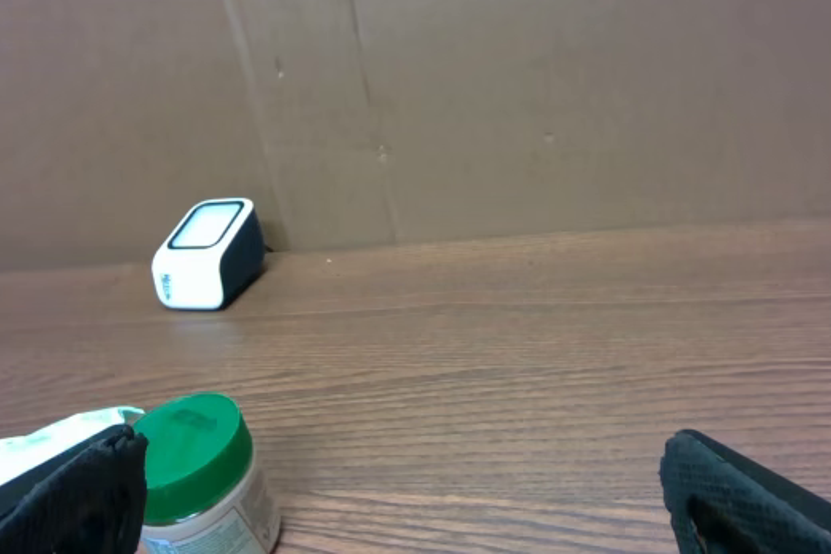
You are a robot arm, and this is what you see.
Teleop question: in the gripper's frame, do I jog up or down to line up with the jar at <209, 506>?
down
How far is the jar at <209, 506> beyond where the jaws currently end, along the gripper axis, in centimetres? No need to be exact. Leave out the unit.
10
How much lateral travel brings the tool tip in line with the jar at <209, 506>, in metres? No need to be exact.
left by 0.10
